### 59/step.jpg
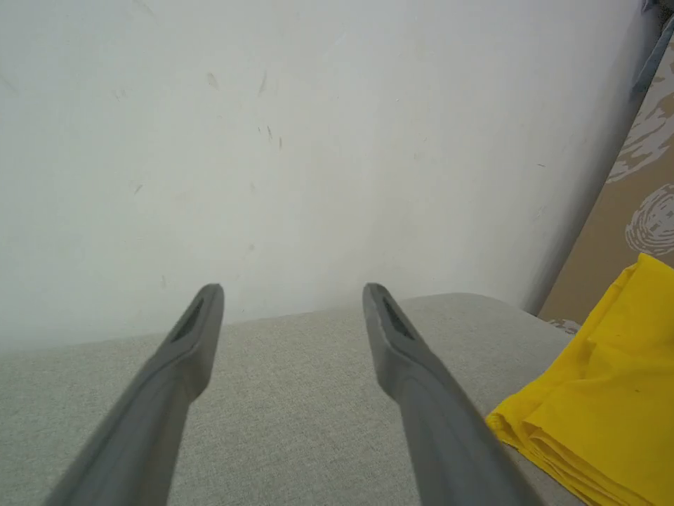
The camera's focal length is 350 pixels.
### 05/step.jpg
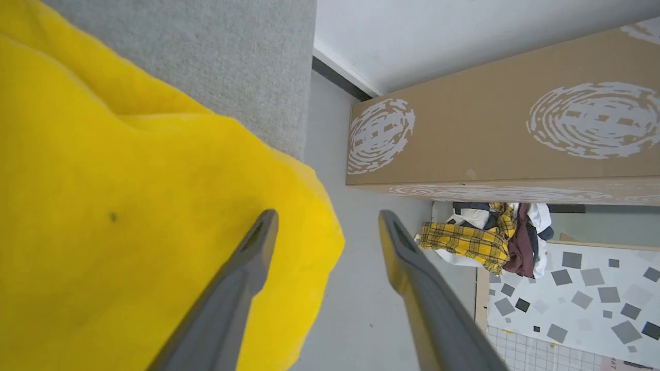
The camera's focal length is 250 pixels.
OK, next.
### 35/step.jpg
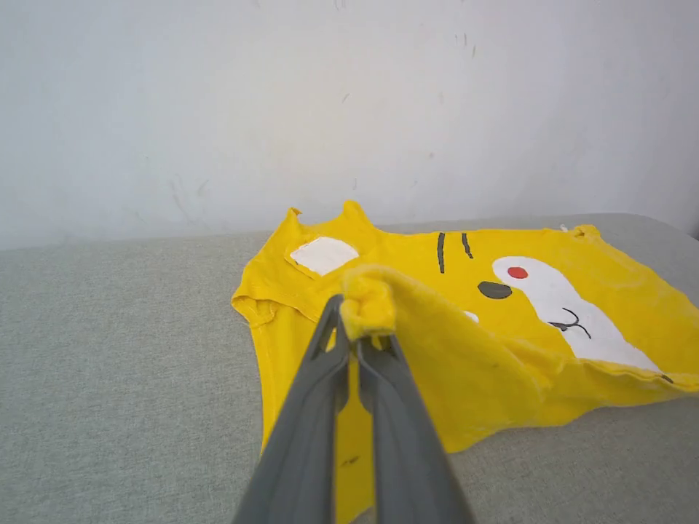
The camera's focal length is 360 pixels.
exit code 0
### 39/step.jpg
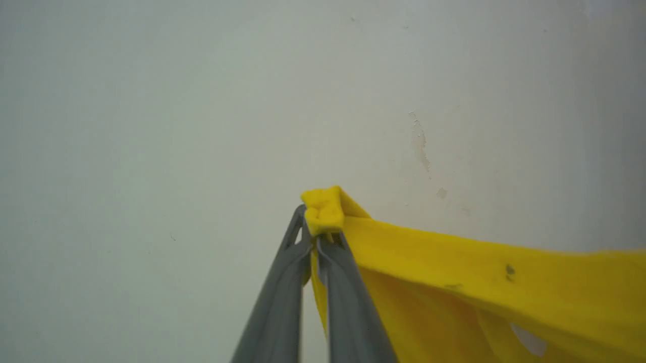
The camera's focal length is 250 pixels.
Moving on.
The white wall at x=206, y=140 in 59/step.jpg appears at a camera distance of 40.7 centimetres.
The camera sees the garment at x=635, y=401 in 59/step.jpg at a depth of 27.1 centimetres.
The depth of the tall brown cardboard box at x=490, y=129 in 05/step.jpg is 46.6 centimetres.
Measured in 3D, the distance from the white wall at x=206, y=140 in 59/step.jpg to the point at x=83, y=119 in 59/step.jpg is 13.0 centimetres.
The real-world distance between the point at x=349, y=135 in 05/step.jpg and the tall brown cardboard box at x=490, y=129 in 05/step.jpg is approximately 35.4 centimetres.
